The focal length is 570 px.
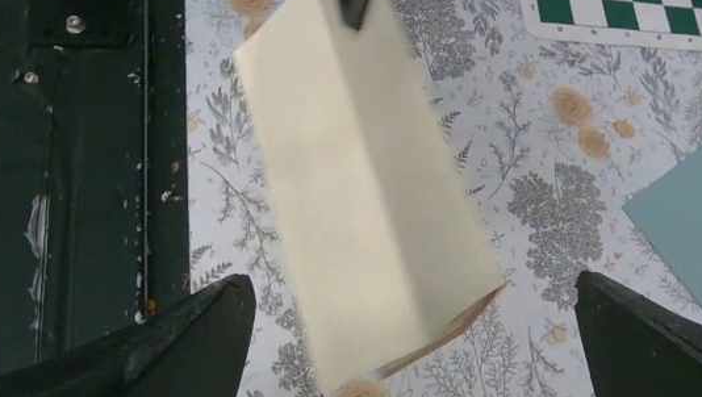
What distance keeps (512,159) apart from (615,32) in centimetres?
19.9

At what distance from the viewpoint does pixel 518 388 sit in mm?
406

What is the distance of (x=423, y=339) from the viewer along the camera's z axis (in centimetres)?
20.4

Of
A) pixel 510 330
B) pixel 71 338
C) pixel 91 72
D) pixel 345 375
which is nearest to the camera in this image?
pixel 345 375

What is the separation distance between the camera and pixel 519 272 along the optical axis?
1.448 ft

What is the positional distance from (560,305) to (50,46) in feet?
1.47

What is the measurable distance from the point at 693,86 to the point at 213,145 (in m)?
0.46

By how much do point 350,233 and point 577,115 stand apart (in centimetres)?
35.3

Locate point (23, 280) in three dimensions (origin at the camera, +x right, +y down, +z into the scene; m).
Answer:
(-0.215, 0.055, 0.400)

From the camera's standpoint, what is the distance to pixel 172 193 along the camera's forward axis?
0.44m

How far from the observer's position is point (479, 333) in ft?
1.38

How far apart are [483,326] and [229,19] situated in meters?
0.33

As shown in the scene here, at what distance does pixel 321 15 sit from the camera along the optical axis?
26.5 cm

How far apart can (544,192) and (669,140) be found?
0.15 meters

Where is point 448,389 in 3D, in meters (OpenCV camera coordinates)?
(0.071, 0.138, 0.401)

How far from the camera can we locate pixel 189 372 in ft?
0.37

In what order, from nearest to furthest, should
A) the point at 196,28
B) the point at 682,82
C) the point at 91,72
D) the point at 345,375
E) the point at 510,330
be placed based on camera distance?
the point at 345,375, the point at 510,330, the point at 91,72, the point at 196,28, the point at 682,82

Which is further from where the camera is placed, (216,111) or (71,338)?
(216,111)

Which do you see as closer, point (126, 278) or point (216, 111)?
point (126, 278)

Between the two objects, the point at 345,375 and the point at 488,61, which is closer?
the point at 345,375

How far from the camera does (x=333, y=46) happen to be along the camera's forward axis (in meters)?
0.26

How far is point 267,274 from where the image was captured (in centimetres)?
42.1

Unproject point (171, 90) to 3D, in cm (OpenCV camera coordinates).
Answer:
(-14.2, -8.7, 47.7)
